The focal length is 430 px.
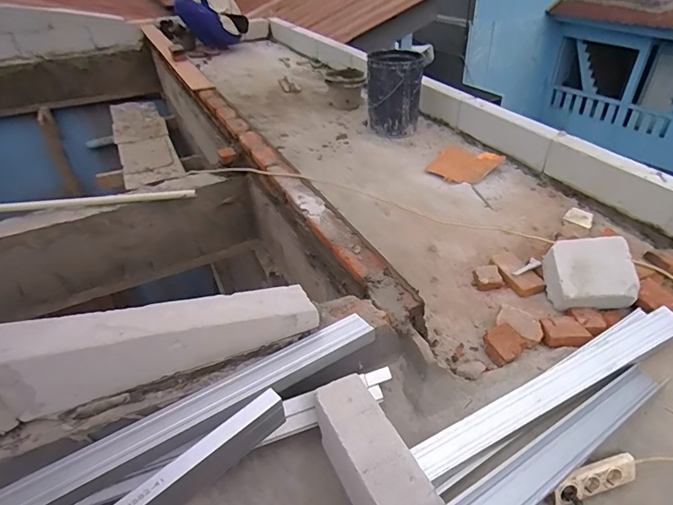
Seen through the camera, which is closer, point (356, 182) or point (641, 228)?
point (641, 228)

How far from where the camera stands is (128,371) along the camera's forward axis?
81.8 cm

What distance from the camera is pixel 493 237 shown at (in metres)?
1.52

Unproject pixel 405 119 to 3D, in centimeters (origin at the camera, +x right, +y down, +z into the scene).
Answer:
(36.0, -67.4, 222.9)

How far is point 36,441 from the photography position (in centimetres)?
79.2

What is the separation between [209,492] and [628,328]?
1083 mm

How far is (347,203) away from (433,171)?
427mm

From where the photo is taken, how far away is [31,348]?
0.73 meters

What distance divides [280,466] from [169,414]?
0.878ft

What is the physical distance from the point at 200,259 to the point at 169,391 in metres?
1.43

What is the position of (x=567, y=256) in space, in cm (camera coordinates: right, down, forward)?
(67.7, 1.4, 120.9)

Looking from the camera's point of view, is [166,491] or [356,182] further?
[356,182]

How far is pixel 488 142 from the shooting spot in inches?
85.79

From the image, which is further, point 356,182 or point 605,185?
point 356,182

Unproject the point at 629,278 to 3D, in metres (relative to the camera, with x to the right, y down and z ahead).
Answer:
(0.816, 0.072, 1.133)

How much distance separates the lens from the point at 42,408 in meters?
0.79

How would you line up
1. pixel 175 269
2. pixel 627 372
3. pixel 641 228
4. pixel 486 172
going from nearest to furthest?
pixel 627 372
pixel 641 228
pixel 486 172
pixel 175 269

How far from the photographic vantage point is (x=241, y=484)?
866 millimetres

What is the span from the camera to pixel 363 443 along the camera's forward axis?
2.370 ft

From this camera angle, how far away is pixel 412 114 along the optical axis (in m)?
2.25

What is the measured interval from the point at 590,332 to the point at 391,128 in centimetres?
148.0

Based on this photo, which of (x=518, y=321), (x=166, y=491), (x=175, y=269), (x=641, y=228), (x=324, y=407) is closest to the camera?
(x=166, y=491)

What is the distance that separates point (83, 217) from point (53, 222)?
111 mm
